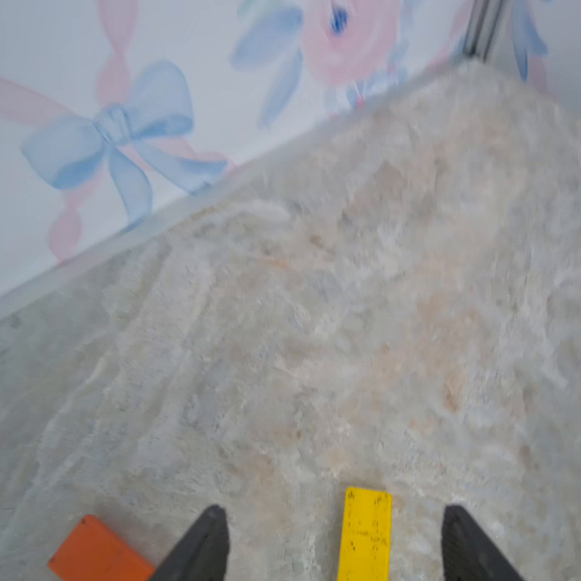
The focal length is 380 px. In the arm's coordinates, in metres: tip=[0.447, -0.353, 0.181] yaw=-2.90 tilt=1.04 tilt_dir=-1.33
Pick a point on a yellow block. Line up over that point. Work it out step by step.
Yellow block: at (362, 559)
Spot straight below the gripper: (339, 547)
Error right in the picture ≈ 0.013 m
Error up in the picture ≈ -0.005 m
Picture right, in the arm's axes = (cos(yaw), sin(yaw)) = (cos(-2.90), sin(-2.90)) = (-0.971, -0.239)
Picture up, in the arm's axes = (-sin(yaw), cos(yaw)) = (0.239, -0.971)
Move = error right × picture right + error up × picture up = 0.013 × (-0.971, -0.239) + (-0.005) × (0.239, -0.971) = (-0.014, 0.002) m
Target = tip + move = (0.447, -0.353) + (-0.014, 0.002) = (0.433, -0.351) m
Length of the move = √((-0.014)² + 0.002²) = 0.014 m
Lined up before the move (within 0.02 m)? 0.014 < 0.02, so yes
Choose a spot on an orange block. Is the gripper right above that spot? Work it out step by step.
Orange block: at (96, 566)
Spot straight below the gripper: (339, 547)
Error right in the picture ≈ -0.141 m
Error up in the picture ≈ -0.008 m
Picture right, in the arm's axes = (cos(yaw), sin(yaw)) = (cos(-2.90), sin(-2.90)) = (-0.971, -0.239)
Picture up, in the arm's axes = (-sin(yaw), cos(yaw)) = (0.239, -0.971)
Move = error right × picture right + error up × picture up = -0.141 × (-0.971, -0.239) + (-0.008) × (0.239, -0.971) = (0.135, 0.041) m
Target = tip + move = (0.447, -0.353) + (0.135, 0.041) = (0.582, -0.312) m
Length of the move = √(0.135² + 0.041²) = 0.141 m
Lined up (within 0.02 m)? 0.141 ≥ 0.02, so no
